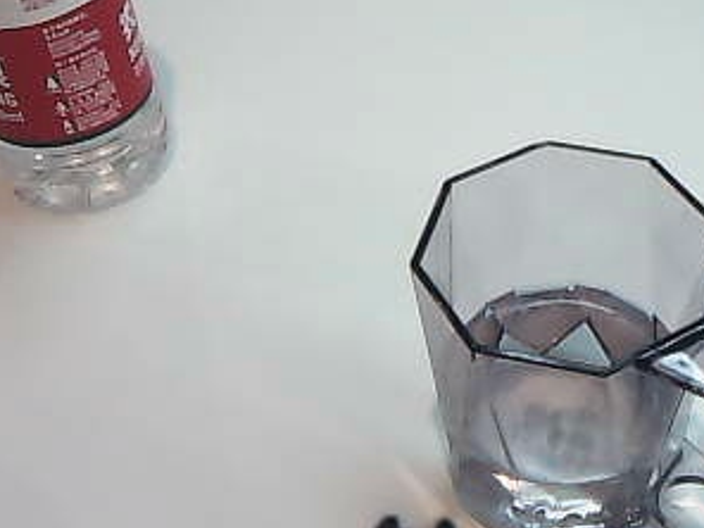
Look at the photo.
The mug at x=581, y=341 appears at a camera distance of 32 cm.
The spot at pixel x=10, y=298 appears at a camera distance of 42 cm.
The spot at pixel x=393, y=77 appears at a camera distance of 48 cm.
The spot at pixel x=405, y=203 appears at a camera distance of 43 cm.
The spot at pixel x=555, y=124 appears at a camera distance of 45 cm.
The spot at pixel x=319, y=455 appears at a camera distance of 36 cm.
